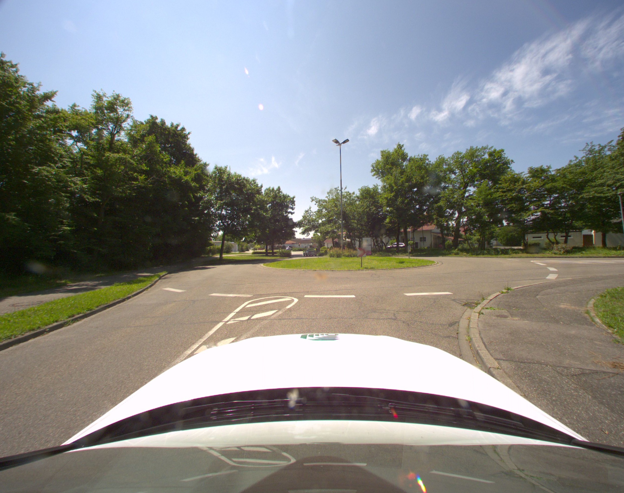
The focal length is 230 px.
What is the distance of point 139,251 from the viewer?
17.3 meters

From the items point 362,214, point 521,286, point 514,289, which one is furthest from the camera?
point 362,214

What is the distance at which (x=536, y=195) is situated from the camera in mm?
23405

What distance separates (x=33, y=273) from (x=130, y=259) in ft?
14.1

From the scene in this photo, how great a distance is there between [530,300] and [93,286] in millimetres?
15176

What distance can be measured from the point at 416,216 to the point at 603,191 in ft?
59.6

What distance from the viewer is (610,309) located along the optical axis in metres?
4.43

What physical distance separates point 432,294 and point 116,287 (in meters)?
11.6

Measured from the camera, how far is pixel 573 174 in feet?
79.0

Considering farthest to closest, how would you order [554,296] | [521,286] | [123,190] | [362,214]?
[362,214] > [123,190] > [521,286] > [554,296]

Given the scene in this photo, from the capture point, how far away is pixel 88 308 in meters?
5.92

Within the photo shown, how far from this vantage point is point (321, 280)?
9855 millimetres

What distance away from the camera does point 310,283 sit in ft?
29.5

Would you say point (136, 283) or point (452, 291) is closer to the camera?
point (452, 291)

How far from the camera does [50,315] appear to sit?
5.30 meters

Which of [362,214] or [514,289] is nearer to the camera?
[514,289]

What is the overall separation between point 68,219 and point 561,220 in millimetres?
42532

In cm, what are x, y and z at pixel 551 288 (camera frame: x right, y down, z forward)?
(669, 120, 664)

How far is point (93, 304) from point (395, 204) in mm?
28973

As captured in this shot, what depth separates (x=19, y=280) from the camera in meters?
10.1

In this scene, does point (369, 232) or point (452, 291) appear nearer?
point (452, 291)

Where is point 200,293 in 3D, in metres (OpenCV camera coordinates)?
(-3.90, 1.61, 7.88)

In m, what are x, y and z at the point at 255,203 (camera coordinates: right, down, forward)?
(-6.69, -4.51, 25.45)
